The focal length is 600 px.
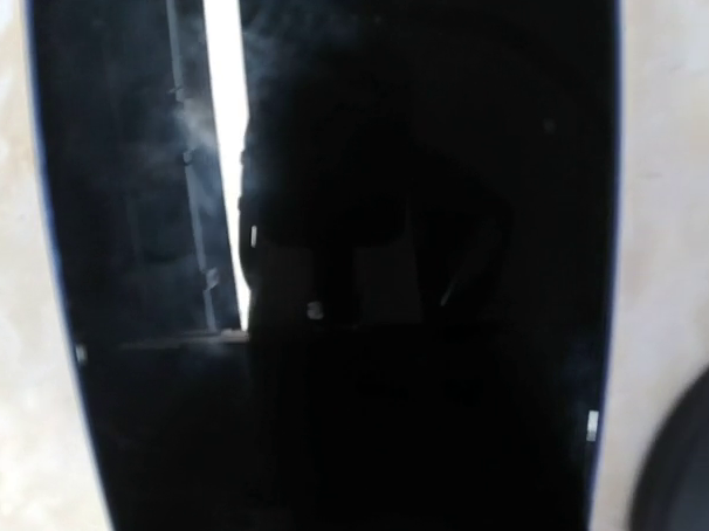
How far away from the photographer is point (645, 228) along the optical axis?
0.594 feet

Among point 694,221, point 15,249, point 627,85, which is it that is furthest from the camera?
point 694,221

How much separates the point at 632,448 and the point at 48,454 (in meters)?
0.19

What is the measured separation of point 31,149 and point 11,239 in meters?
0.02

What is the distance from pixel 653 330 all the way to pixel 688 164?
5.7 centimetres

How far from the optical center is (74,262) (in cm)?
12.5

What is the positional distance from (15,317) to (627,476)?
20.3 cm

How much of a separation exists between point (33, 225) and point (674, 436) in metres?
0.21

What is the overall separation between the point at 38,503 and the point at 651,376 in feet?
0.64

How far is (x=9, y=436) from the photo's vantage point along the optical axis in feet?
0.41

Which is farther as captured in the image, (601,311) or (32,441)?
(601,311)

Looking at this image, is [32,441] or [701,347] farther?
[701,347]

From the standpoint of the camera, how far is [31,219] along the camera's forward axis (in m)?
0.12

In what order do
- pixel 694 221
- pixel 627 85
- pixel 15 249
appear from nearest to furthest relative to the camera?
pixel 15 249
pixel 627 85
pixel 694 221

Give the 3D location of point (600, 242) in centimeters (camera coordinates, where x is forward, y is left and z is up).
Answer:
(17.6, -7.6, 0.7)

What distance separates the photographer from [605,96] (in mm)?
168

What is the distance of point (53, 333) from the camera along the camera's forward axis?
127 millimetres

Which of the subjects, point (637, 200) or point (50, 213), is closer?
point (50, 213)

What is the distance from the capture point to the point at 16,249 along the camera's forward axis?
0.397 ft

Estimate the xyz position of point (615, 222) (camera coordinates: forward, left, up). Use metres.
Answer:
(0.176, -0.081, 0.013)

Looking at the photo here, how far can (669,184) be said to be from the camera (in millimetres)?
182

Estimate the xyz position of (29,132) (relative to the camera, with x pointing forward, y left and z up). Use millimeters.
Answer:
(118, 70, 29)

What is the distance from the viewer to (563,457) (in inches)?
7.46
